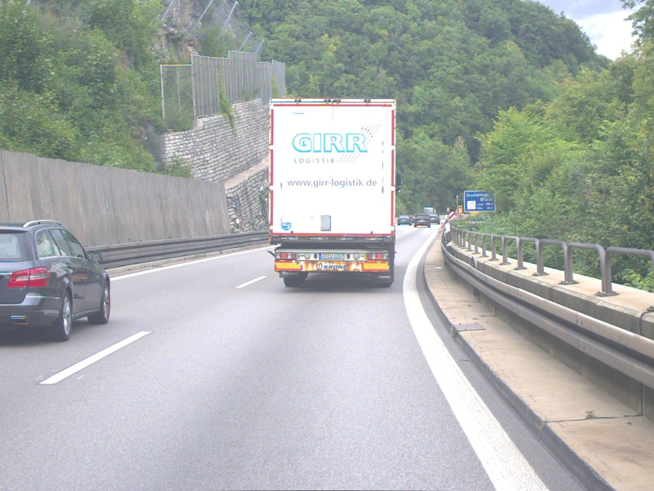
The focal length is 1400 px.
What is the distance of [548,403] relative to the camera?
10673 millimetres

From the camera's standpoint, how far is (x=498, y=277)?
2113cm

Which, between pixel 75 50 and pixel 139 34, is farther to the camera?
pixel 139 34

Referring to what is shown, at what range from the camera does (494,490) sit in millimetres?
7998

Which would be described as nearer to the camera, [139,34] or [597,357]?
[597,357]

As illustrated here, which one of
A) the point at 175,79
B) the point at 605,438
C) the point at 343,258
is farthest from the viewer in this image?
the point at 175,79

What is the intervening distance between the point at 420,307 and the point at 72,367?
10.6m

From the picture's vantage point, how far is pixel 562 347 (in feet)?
44.9

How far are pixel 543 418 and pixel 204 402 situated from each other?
115 inches

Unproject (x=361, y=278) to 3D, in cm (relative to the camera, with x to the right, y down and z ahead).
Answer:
(71, 68, 2925)

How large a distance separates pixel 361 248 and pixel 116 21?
38.5 metres

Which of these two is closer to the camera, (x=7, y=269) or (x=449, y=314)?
(x=7, y=269)

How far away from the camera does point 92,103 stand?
168ft

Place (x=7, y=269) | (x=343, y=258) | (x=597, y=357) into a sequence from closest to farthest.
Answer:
1. (x=597, y=357)
2. (x=7, y=269)
3. (x=343, y=258)

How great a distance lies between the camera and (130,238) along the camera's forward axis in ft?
139

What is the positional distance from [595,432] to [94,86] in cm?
4903

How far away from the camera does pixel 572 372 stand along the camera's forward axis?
12.6m

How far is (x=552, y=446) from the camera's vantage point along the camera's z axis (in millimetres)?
9371

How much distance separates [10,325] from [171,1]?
59.2 metres

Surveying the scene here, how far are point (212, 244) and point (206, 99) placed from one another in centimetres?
1590

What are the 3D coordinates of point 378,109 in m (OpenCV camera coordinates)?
(1.01, -2.63, 27.29)

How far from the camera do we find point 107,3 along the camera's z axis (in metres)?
64.7

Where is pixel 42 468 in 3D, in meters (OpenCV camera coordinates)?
(-1.76, 1.37, 8.64)
